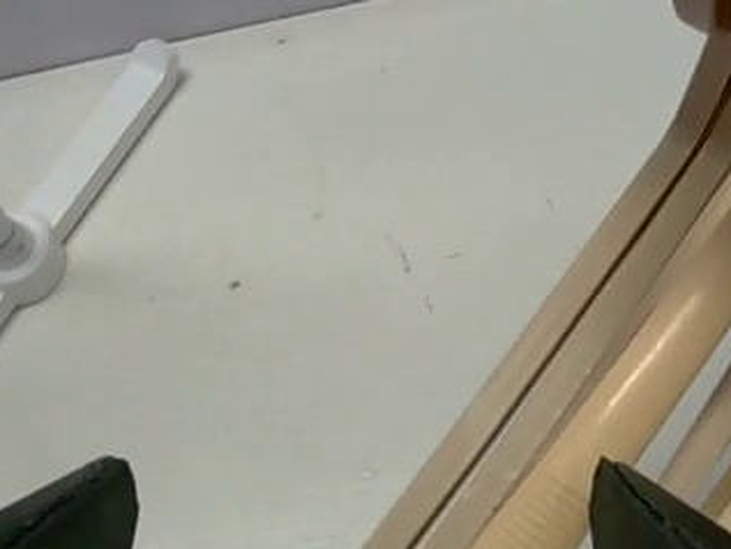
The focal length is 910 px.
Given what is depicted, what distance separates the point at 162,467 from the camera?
0.543 meters

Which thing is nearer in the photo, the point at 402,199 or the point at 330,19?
the point at 402,199

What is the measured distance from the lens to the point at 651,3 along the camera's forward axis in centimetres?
68.9

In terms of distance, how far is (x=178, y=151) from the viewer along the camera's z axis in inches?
25.90

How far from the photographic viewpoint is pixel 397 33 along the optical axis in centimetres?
69.4

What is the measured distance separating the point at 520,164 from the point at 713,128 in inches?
18.44

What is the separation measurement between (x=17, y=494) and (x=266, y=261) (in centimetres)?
21.3

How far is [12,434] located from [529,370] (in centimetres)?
48.5

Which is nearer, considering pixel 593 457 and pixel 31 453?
pixel 593 457

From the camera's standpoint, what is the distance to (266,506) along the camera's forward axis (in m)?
0.525

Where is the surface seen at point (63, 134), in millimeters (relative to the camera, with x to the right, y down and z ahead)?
(-217, -98, 673)

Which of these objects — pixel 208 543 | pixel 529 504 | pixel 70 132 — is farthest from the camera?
pixel 70 132

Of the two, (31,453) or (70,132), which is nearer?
(31,453)

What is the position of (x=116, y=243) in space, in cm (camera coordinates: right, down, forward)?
(-16.8, -2.0, 62.4)

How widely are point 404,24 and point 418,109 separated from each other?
3.15 inches

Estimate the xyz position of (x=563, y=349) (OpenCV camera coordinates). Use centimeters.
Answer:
(3.4, 1.3, 15.4)

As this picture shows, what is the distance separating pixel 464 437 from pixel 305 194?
1.606 ft

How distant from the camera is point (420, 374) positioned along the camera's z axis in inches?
21.97

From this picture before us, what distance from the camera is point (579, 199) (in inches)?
24.00

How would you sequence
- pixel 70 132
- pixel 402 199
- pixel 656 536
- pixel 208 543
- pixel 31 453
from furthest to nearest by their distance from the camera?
pixel 70 132
pixel 402 199
pixel 31 453
pixel 208 543
pixel 656 536

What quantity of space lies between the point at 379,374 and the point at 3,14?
36.8 centimetres

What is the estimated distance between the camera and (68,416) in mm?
565

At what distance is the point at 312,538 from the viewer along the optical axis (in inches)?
20.21
